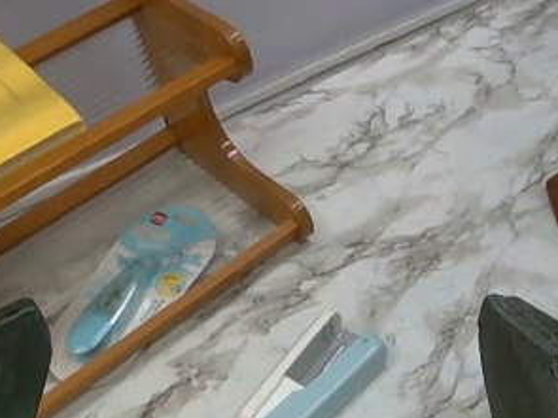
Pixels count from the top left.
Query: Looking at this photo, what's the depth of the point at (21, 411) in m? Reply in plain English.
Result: In camera coordinates, the point at (21, 411) has a depth of 0.13 metres.
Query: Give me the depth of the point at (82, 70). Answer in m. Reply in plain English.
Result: The camera depth at the point at (82, 70) is 0.53 metres.
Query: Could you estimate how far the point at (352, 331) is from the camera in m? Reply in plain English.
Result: The distance between the lens and the point at (352, 331) is 0.52 metres.
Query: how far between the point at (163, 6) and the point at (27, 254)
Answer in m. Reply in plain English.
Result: The actual distance between the point at (163, 6) and the point at (27, 254) is close to 0.23 metres.
